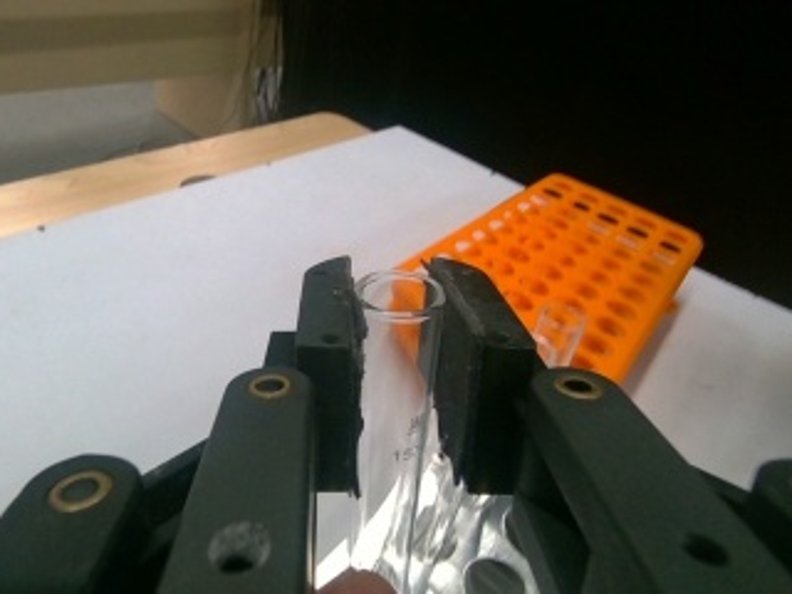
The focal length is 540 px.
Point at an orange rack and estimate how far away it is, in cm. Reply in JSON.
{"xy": [568, 246], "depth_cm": 35.3}
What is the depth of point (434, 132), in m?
1.284
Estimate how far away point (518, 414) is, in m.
0.078
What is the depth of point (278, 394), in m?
0.072
